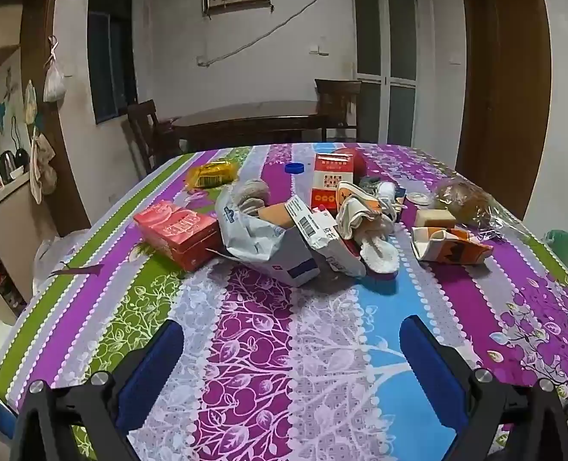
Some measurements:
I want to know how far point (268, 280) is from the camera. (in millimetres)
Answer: 254 mm.
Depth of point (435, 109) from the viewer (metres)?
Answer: 2.100 m.
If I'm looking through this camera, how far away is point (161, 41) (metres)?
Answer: 1.826 m.
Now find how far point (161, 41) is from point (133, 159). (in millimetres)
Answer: 1224 mm.
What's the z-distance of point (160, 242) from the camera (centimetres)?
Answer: 28.1 cm.
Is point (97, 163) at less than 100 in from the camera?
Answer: Yes.
